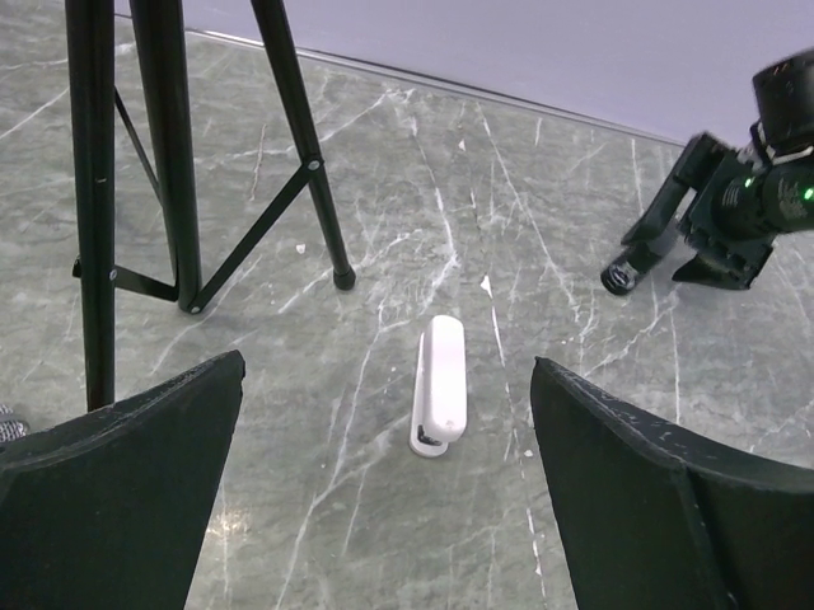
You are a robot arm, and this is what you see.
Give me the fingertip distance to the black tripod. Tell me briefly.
16.1 cm in a straight line.
